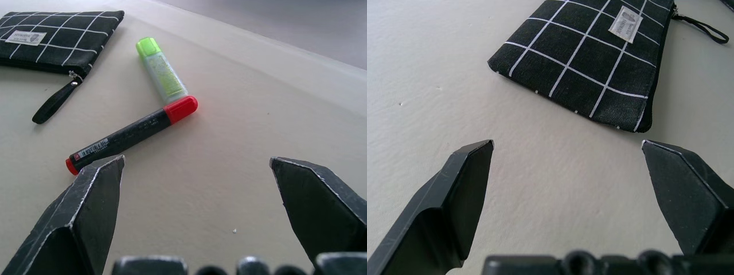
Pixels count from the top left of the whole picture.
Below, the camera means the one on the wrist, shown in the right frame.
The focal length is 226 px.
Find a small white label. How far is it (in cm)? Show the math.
Location: (626, 24)
Edges: (616, 18), (637, 30)
Size in pixels = √((637 - 616)² + (30 - 18)²) = 24 px
True size ≈ 2.5 cm
Depth = focal length · true size / size in pixels = 226 · 2.5 / 24 = 23.5 cm
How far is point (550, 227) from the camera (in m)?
0.137
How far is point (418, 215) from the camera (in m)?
0.057
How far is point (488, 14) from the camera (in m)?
0.215
